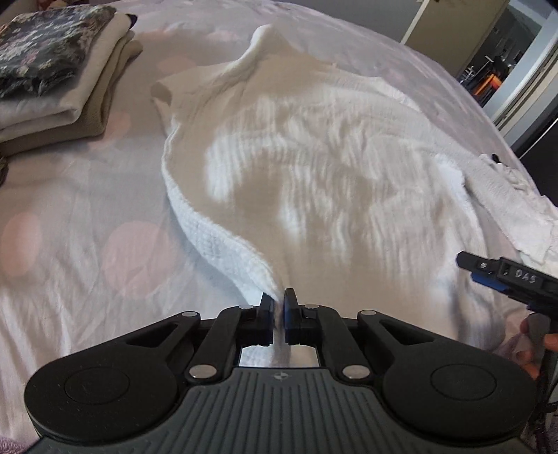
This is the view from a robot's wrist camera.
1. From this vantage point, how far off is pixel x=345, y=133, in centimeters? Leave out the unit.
35.9
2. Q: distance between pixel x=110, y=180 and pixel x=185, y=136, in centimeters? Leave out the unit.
9.6
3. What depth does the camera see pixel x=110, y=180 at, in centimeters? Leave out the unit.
23.4
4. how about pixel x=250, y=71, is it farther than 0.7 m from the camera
No.
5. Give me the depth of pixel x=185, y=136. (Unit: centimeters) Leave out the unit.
26.4
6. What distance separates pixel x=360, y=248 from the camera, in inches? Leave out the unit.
10.5
